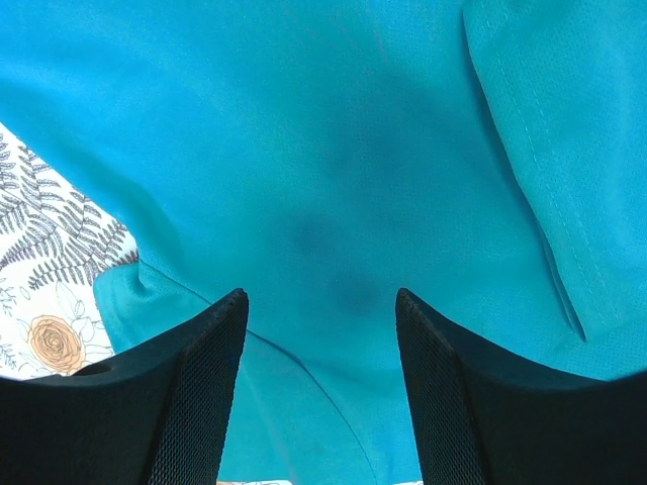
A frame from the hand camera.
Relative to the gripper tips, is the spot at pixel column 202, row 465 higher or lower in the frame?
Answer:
Lower.
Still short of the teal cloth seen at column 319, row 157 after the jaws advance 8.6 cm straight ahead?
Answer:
No.
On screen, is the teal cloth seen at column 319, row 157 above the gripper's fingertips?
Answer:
Yes.
